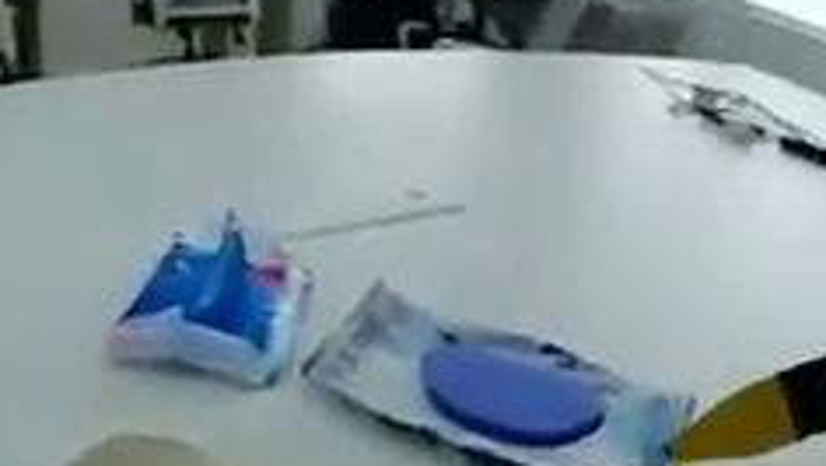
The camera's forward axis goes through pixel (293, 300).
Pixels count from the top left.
[request] Could you estimate the x, y, z coordinates of the blue disc relative to the camera? I'd like them in centimeters, and the axes are x right, y down, z forward.
[reply] (9.3, 4.6, 41.0)
[request] camera frame is x right, y down, z forward. where is the blue tissue pack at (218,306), in centimeters?
[reply] (-7.3, -0.3, 44.0)
